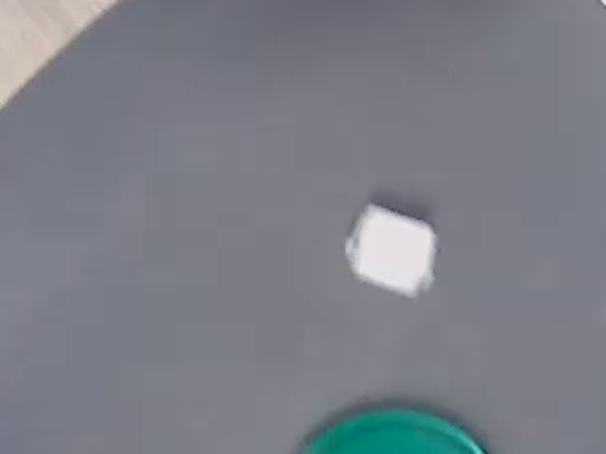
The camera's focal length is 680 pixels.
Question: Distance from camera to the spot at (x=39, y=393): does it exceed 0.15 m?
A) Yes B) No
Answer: A) Yes

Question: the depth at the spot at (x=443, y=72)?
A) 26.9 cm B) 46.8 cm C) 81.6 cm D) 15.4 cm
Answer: A) 26.9 cm

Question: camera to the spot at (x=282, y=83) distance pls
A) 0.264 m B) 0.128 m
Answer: A) 0.264 m

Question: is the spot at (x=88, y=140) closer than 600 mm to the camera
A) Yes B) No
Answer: A) Yes

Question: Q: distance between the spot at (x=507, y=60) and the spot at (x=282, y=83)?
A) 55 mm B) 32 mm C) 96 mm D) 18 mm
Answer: C) 96 mm

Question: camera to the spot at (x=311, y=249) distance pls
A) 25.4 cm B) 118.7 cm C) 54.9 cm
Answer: A) 25.4 cm

